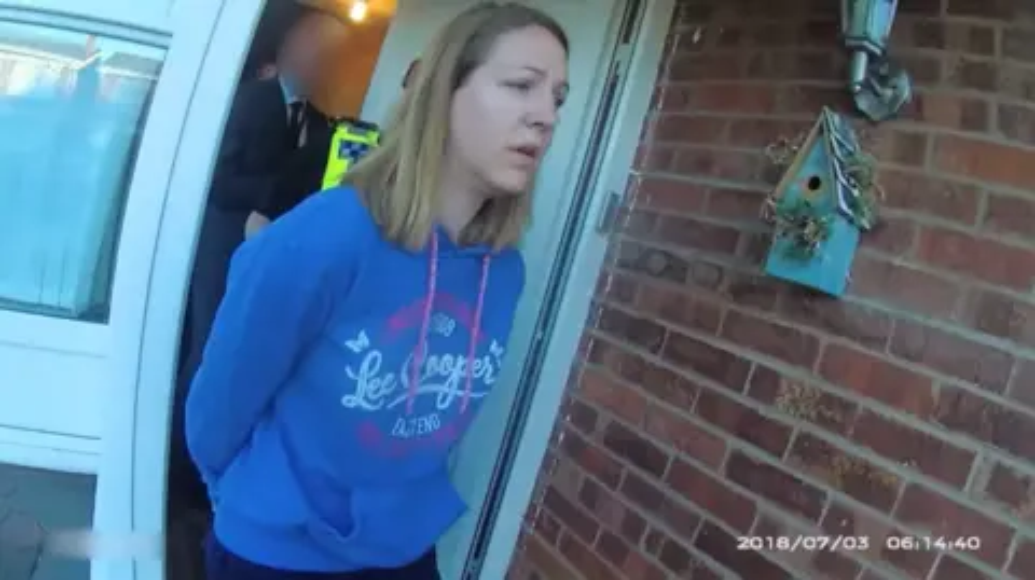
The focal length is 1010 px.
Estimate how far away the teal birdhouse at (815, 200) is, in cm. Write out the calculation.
Edges: (845, 117), (786, 280)
True size ≈ 23.7 cm
Apparent size = sqrt((845 - 786)^2 + (280 - 117)^2) = 173 px
Distance from the camera = focal length * true size / apparent size = 1010 * 23.7 / 173 = 138.4 cm
